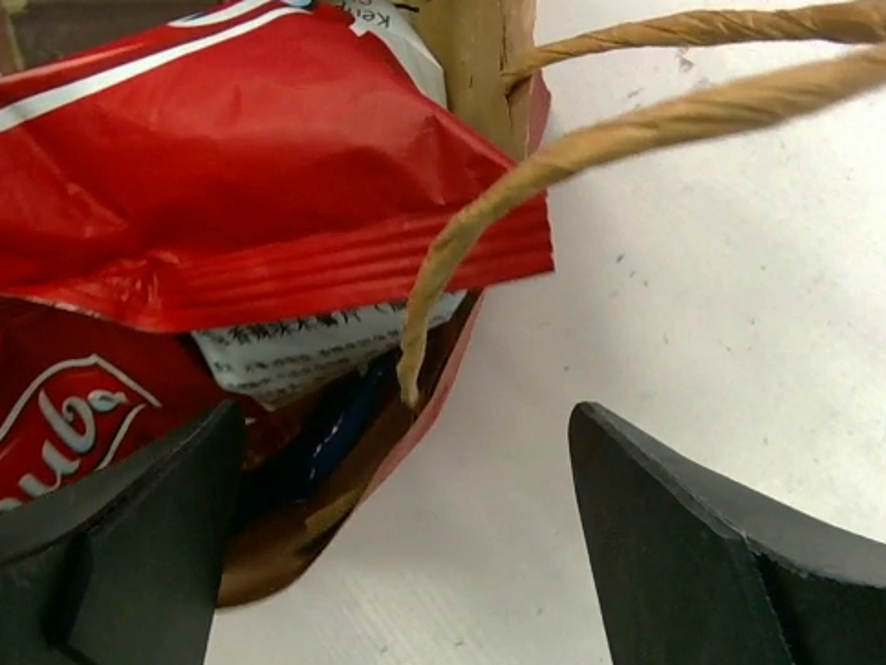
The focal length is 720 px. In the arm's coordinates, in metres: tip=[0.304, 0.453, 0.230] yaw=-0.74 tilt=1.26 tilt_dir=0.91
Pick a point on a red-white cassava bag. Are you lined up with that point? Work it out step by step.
Red-white cassava bag: at (194, 158)
Spot straight below the gripper: (520, 530)
Gap right in the picture ~ -0.032 m
Gap up in the picture ~ 0.044 m
Picture right, in the arm's axes = (cos(yaw), sin(yaw)) = (cos(-0.74), sin(-0.74)) = (0.738, -0.674)
Picture up, in the arm's axes = (-sin(yaw), cos(yaw)) = (0.674, 0.738)
Move = gap right * picture right + gap up * picture up = -0.032 * (0.738, -0.674) + 0.044 * (0.674, 0.738) = (0.006, 0.054) m
New position = tip + move = (0.304, 0.453) + (0.006, 0.054) = (0.310, 0.507) m
Distance to move = sqrt(0.006**2 + 0.054**2) = 0.054 m
Lined up (within 0.02 m)? 0.054 >= 0.02, so no
